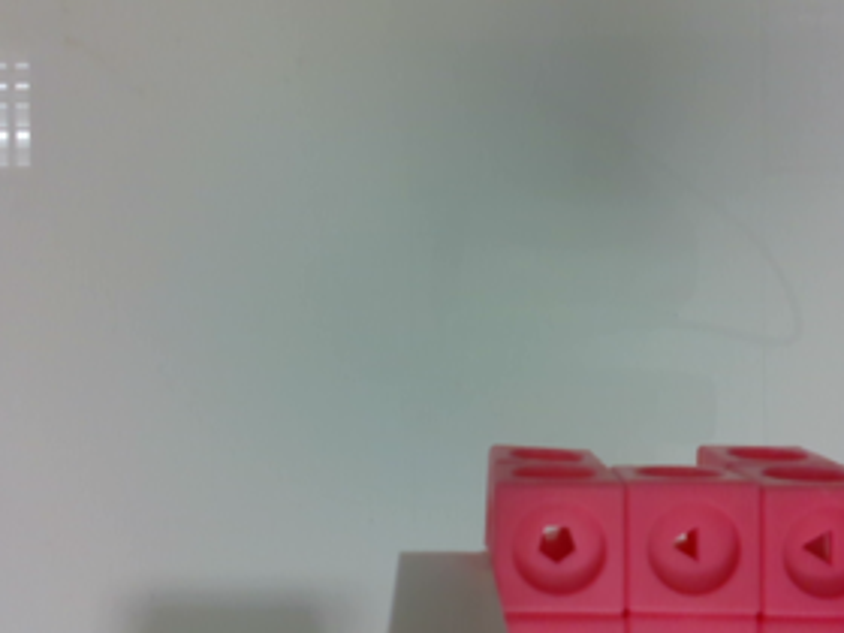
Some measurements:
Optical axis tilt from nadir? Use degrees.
About 3°.

